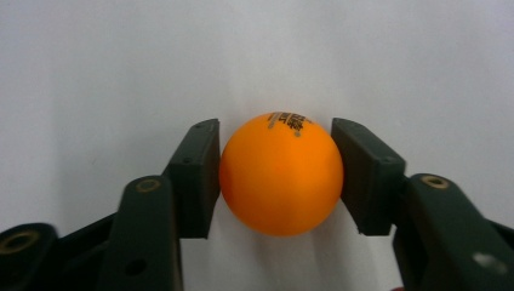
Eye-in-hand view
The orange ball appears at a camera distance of 3.0in.
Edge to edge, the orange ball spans 1.6in.
